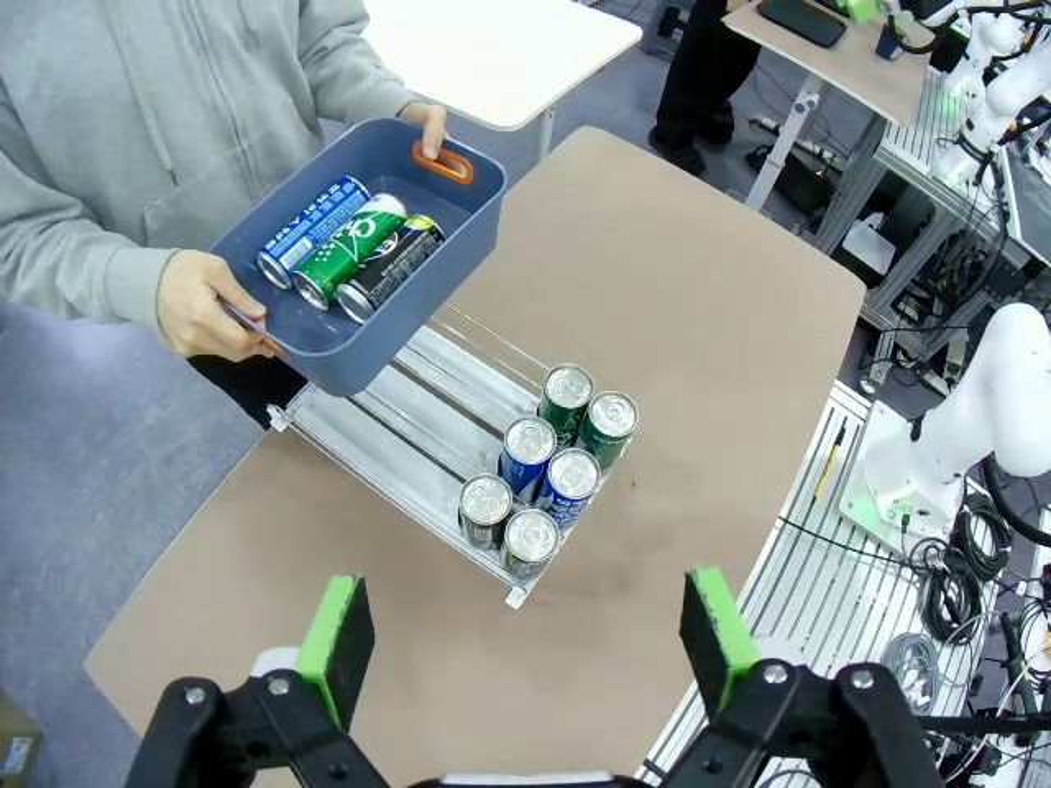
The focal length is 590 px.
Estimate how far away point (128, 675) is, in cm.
53.9
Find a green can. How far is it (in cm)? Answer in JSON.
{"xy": [381, 217], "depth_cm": 55.9}
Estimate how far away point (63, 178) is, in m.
0.431
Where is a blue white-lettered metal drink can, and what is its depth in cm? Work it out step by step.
Position in the image: (570, 480)
Edges: (548, 473), (589, 500)
Apparent size = √((589 − 548)² + (500 − 473)²) = 49 px
Physical size ≈ 4.7 cm
Distance = focal length × physical size ÷ apparent size = 590 × 4.7 ÷ 49 = 56.6 cm
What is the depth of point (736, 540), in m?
0.696
